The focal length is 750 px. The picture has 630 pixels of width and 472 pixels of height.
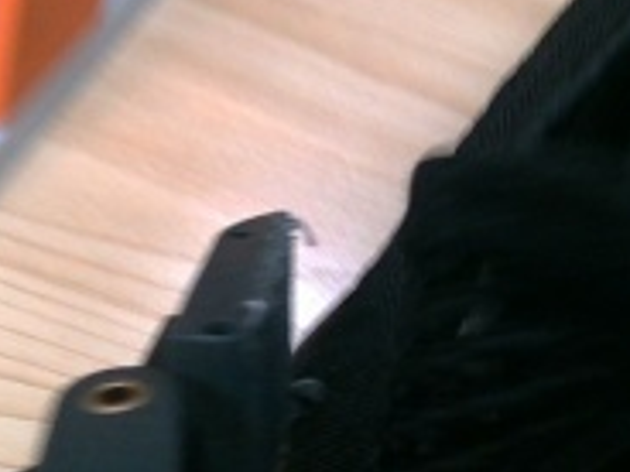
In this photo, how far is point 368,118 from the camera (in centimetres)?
18.6

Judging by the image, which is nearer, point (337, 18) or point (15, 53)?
point (15, 53)

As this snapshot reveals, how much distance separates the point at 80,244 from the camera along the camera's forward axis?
165 mm

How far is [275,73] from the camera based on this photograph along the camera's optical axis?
0.190m

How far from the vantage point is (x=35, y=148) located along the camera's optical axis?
17.5cm

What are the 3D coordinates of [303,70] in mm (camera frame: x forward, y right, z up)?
(191, -3, 42)

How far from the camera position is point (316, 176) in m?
0.177

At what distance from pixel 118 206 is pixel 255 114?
4.0 cm

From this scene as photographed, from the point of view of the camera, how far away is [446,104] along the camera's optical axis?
19.0 centimetres

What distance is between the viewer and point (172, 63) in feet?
0.621

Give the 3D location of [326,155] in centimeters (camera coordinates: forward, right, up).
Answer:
(18.0, 0.3, 1.9)

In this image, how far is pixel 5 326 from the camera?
15.6 centimetres

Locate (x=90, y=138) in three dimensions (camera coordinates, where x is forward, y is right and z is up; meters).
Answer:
(0.178, -0.052, 0.023)

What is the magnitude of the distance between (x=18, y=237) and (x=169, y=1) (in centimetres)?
7.5

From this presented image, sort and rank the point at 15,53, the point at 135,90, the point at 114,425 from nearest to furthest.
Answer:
the point at 114,425
the point at 15,53
the point at 135,90

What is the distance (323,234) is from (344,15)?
0.067 m

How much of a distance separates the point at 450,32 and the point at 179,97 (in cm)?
7.5

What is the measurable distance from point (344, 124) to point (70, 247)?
2.76 inches

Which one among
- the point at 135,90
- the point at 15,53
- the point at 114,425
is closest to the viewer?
the point at 114,425

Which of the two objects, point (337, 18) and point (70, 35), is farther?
point (337, 18)

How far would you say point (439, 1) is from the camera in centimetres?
20.6

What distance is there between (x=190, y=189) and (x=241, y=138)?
0.061ft

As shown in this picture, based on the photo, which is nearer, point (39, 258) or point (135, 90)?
point (39, 258)
